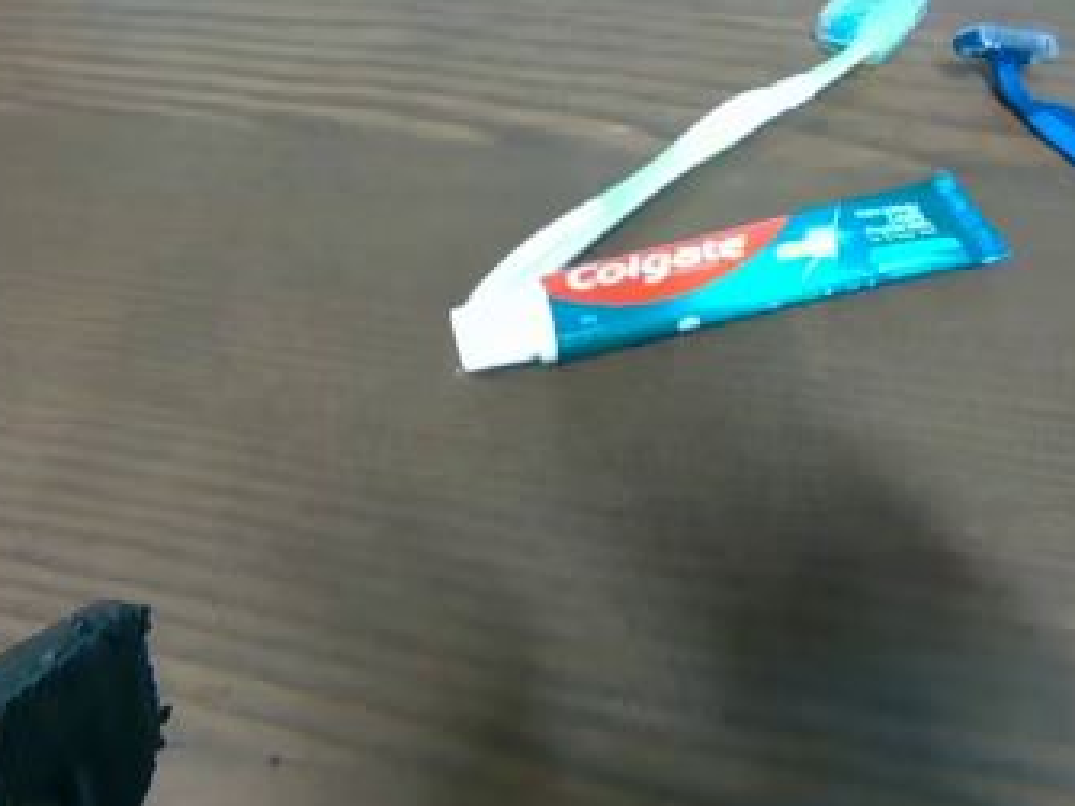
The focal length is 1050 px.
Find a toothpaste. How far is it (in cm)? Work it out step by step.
Position in the image: (890, 236)
Edge pixels: (458, 336), (980, 215)
Size in pixels = √((980 − 458)² + (336 − 215)²) = 536 px
Real size ≈ 14.4 cm
Depth = focal length × real size / size in pixels = 1050 × 14.4 / 536 = 28.2 cm
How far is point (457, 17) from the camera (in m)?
0.364
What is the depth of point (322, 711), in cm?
21.2
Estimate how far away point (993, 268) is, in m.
0.282
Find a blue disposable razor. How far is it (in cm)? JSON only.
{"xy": [1012, 46], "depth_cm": 31.9}
